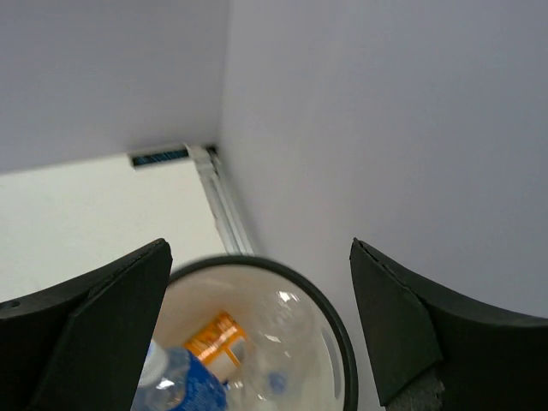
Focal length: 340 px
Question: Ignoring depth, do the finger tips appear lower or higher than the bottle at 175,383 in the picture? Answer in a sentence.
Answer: The finger tips are higher in the picture.

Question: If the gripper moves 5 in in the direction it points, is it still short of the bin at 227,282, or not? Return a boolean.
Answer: False

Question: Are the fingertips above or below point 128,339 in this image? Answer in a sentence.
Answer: The fingertips appear above point 128,339 in the image.

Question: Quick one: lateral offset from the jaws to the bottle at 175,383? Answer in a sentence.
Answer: For the fingers to line up with the bottle at 175,383, the hand should shift 0.073 m left.

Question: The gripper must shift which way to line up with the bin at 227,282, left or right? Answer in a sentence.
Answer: The lateral correction needed for the bin at 227,282 is to the left.

